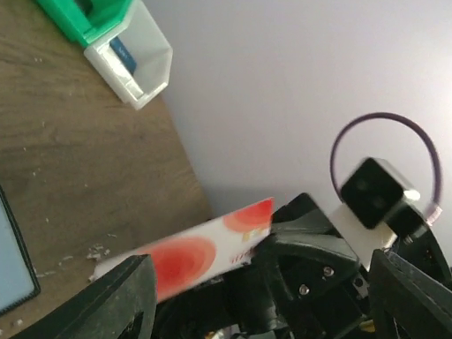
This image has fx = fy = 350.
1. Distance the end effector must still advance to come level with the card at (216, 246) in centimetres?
6.6
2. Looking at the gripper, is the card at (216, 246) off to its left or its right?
left
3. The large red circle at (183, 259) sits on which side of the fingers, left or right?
left
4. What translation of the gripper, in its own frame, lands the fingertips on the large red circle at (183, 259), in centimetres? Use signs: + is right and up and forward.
[-3.9, -5.0, 5.9]
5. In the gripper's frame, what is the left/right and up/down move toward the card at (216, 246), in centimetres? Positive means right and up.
[-2.3, -4.7]
